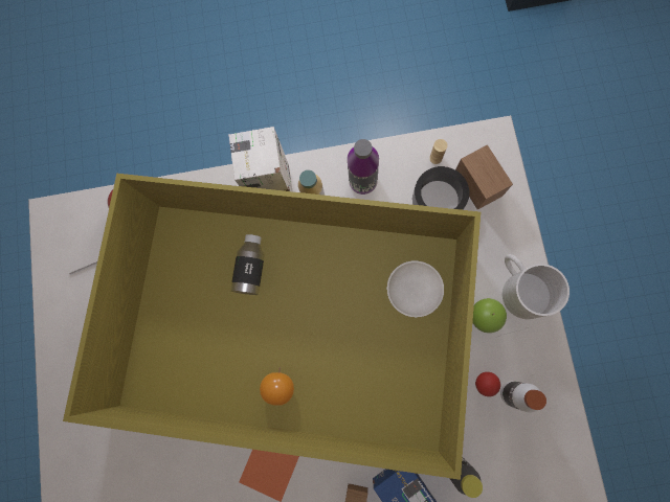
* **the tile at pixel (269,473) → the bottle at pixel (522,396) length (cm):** 45
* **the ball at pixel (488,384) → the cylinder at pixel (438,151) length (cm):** 42
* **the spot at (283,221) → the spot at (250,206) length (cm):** 9
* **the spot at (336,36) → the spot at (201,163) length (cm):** 65
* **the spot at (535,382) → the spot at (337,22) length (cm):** 141
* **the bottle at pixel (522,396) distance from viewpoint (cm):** 82
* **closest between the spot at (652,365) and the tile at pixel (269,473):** tile at pixel (269,473)
